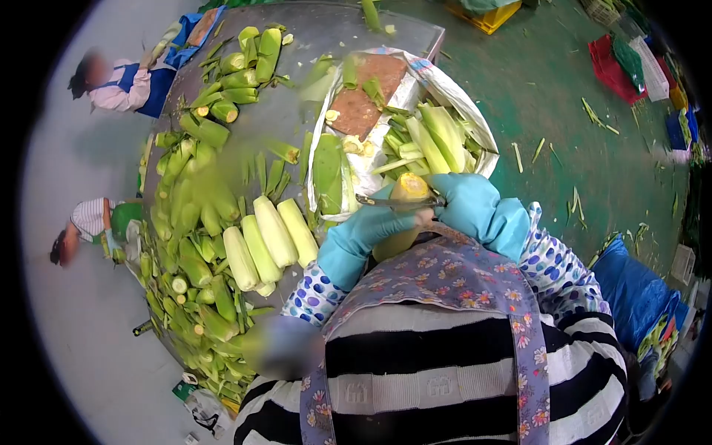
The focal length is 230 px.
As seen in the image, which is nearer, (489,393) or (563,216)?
(489,393)

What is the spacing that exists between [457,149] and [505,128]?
40.90 inches

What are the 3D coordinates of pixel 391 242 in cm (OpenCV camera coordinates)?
(4.0, 3.4, 39.1)

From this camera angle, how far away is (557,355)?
12.0cm

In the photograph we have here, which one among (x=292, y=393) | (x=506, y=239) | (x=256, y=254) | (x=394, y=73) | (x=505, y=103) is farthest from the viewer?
(x=505, y=103)

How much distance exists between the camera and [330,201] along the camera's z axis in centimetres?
51.9

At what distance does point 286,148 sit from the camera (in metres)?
0.57

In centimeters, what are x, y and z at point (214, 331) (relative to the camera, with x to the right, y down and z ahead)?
(-59.0, 41.8, 64.7)

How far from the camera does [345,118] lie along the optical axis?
0.49 meters

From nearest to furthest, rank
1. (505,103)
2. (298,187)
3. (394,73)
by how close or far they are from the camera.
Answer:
(394,73)
(298,187)
(505,103)

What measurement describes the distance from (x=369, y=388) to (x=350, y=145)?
18.62 inches

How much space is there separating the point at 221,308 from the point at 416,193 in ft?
2.67

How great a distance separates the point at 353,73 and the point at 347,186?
282 millimetres

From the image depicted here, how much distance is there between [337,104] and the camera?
49.4 centimetres

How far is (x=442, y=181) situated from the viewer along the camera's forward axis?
0.31m

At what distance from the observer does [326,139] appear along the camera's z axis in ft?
1.64

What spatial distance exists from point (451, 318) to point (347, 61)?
560mm

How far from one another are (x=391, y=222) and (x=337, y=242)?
9.1 centimetres

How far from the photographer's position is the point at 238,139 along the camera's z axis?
0.64m

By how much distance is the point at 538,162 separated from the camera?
3.890 ft

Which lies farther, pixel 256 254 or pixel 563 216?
pixel 563 216

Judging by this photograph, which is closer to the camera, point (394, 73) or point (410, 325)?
point (410, 325)

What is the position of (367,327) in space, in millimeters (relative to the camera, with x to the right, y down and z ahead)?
(-2, 89, 180)
